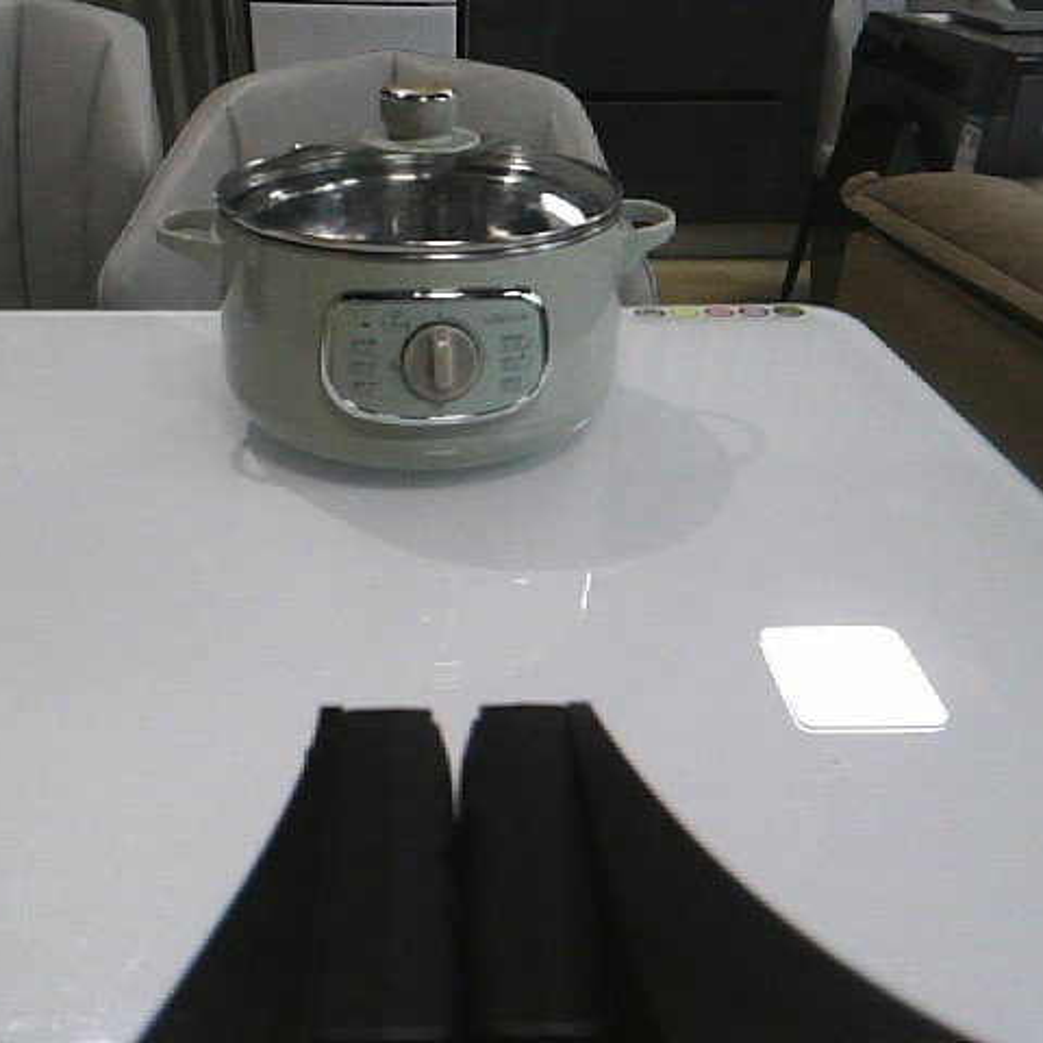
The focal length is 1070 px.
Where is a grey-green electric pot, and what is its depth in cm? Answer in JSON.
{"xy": [420, 272], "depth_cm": 53.8}
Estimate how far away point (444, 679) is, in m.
0.46
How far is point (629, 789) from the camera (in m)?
0.09
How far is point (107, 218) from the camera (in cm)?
134.2
